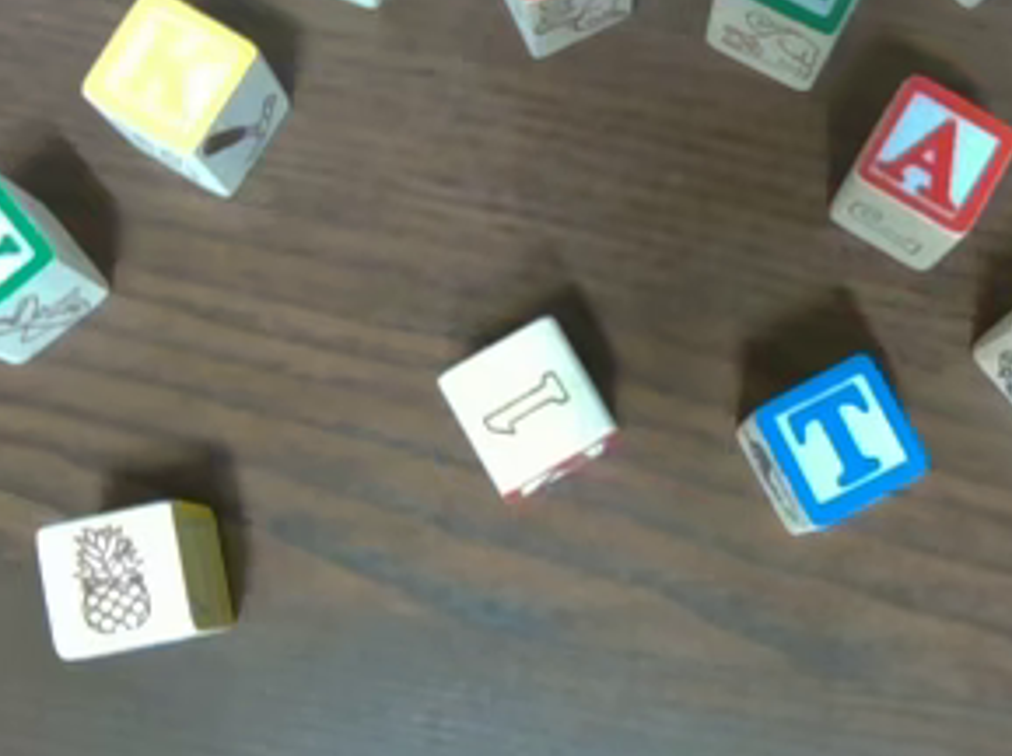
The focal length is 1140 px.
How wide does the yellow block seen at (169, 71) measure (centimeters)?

3.0 centimetres

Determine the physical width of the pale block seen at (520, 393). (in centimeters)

3.0 centimetres

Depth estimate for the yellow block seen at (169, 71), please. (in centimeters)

25.6 centimetres

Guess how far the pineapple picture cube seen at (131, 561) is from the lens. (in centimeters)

24.7 centimetres

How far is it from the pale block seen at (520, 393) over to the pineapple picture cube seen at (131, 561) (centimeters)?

9.2 centimetres

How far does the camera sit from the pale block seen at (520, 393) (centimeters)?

25.2 centimetres

